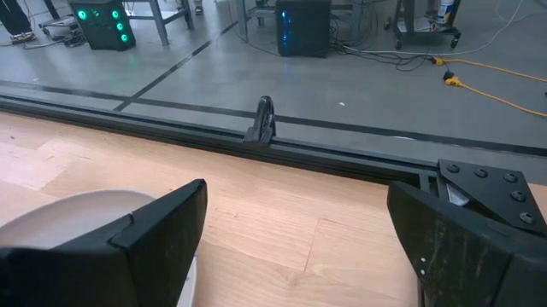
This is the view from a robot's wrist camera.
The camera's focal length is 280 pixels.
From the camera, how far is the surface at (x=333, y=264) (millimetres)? approx. 196 millimetres
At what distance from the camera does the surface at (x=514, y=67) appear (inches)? approx. 79.3 inches
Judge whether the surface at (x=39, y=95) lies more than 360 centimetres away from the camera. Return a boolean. false
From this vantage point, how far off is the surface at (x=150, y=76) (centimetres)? approx. 242.8 centimetres
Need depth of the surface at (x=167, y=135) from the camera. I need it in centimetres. approx. 31.7 centimetres
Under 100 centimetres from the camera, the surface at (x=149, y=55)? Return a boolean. false
